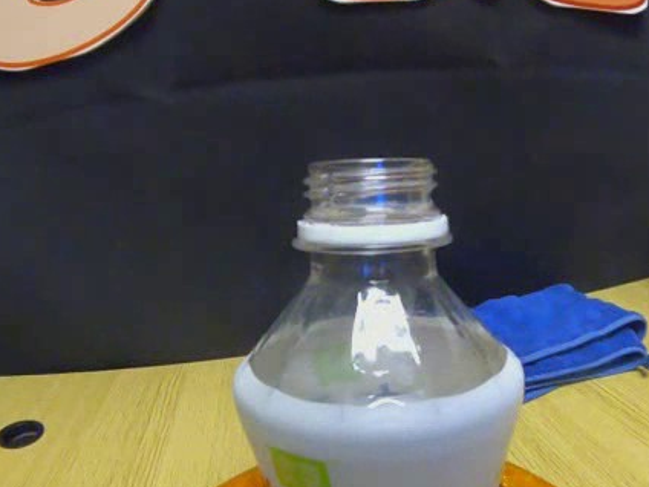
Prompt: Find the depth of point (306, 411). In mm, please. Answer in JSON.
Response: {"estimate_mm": 78}

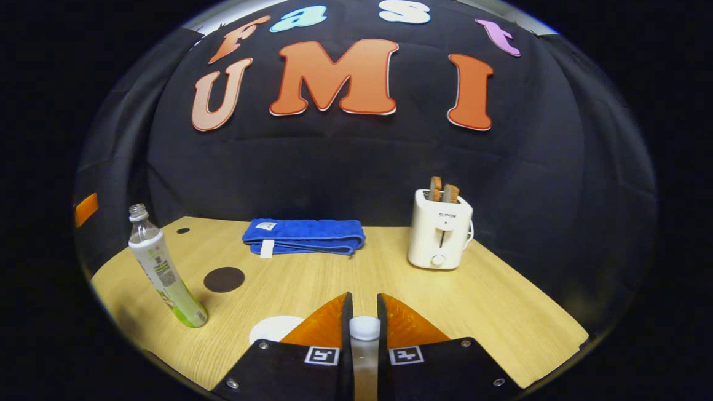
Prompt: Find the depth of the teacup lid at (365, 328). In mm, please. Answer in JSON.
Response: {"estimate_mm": 95}

